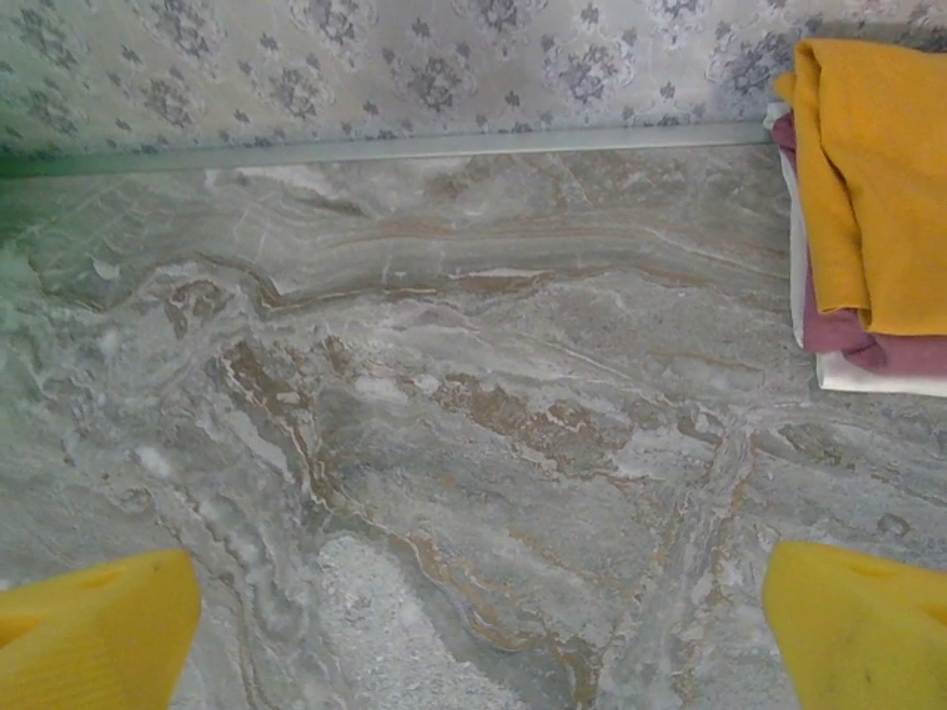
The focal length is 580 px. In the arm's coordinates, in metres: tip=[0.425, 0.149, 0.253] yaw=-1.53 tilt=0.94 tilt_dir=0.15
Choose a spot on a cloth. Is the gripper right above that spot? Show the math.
Cloth: pixel (869, 102)
Where the gripper would land: (555, 635)
Offset right in the image ≈ 0.210 m
Offset up in the image ≈ 0.275 m
Image right, in the arm's axes = (cos(yaw), sin(yaw)) = (cos(-1.53), sin(-1.53)) = (0.041, -0.999)
Image up, in the arm's axes = (-sin(yaw), cos(yaw)) = (0.999, 0.041)
Move = offset right * image right + offset up * image up = 0.210 * (0.041, -0.999) + 0.275 * (0.999, 0.041) = (0.283, -0.199) m
Goal = tip + move = (0.425, 0.149) + (0.283, -0.199) = (0.708, -0.050) m
Distance to move = sqrt(0.283^2 + (-0.199)^2) = 0.346 m
Lined up (within 0.02 m)? 0.346 >= 0.02, so no
